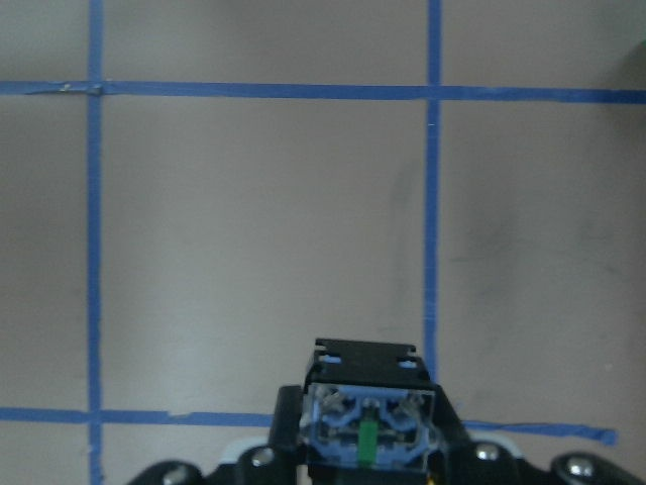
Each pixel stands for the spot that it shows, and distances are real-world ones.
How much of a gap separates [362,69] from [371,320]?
0.582 feet

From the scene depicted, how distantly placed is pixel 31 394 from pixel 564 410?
385 mm

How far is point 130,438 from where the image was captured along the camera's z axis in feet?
1.113

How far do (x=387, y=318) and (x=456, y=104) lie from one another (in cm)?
15.9

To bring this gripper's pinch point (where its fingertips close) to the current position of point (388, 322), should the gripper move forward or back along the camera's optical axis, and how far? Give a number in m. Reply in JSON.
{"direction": "forward", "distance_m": 0.174}

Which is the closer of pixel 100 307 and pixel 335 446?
pixel 335 446

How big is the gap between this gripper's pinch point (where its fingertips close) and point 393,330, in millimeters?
178

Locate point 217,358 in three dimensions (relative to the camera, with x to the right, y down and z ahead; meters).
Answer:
(-0.077, 0.082, 0.337)

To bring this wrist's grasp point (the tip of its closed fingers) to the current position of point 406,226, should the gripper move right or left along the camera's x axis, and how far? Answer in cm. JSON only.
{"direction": "right", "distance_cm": 4.6}

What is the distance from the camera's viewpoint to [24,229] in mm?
335

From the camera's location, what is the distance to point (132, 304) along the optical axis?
33.6 centimetres

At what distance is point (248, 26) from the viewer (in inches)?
12.89

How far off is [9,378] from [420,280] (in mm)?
305

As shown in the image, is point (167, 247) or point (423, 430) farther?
point (167, 247)

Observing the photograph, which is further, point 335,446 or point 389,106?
point 389,106

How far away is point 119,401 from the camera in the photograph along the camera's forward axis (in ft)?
1.110

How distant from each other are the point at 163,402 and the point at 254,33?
0.887ft

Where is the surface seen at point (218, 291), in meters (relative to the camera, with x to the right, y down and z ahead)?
(-0.075, 0.034, 0.335)

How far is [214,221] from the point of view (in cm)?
33.3

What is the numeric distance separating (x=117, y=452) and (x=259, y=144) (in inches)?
9.64

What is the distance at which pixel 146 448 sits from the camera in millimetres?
339

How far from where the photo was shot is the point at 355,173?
0.331 meters

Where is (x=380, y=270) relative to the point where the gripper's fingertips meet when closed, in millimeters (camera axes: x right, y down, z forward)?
(27, -39, 173)

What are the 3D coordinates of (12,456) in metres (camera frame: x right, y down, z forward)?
(-0.228, 0.155, 0.340)

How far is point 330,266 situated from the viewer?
13.13 inches
